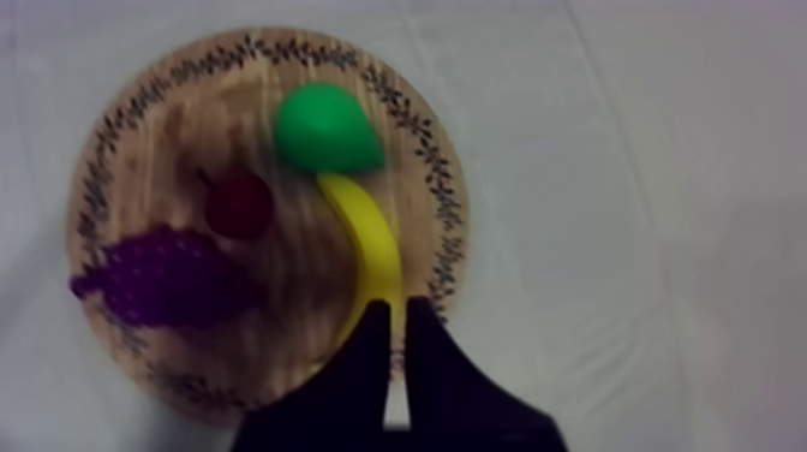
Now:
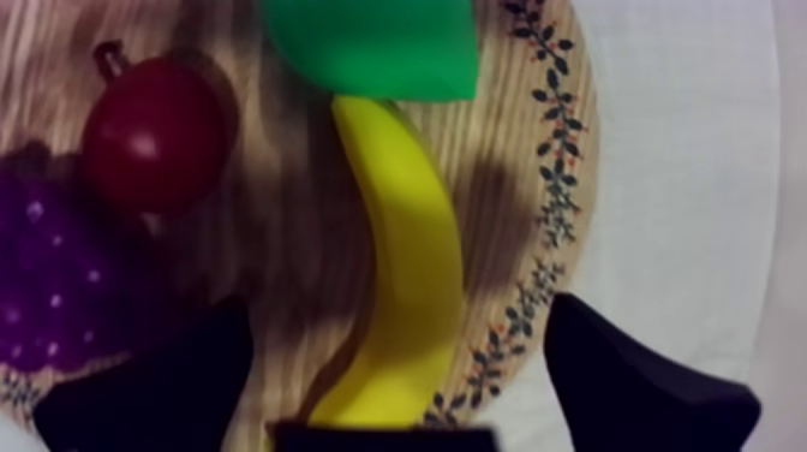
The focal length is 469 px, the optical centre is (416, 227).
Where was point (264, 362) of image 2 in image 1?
[304, 323]
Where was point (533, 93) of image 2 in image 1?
[415, 151]
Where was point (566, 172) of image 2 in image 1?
[445, 187]
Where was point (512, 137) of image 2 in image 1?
[410, 177]
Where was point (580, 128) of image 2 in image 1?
[447, 162]
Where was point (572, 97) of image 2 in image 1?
[437, 148]
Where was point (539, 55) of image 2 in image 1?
[413, 132]
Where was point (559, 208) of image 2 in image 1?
[447, 207]
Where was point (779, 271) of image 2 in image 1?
[659, 220]
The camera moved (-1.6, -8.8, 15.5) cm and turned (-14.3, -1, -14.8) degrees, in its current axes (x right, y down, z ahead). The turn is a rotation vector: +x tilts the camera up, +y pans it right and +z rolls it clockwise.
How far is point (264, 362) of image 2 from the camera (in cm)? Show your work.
In image 1: (304, 323)
Lens distortion: too large to triangulate
Depth by eye ≈ 17.7 cm
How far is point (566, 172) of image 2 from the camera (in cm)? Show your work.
In image 1: (445, 187)
Lens distortion: small
Corrected for the turn = (445, 187) rotated by (14.3, 1, 14.8) degrees = (480, 76)
Parallax in y = 76 - 172 = -96 px
Pixels from centre = 76 - 227 = -151 px
Depth = (focal length · move down - pixels from centre · move ahead) / parallax = (469 · (-8.8) - (-151) · 15.5) / (-96) = (-4127.2 - (-2340.5)) / (-96) = -1786.7 / (-96) = 18.6 cm
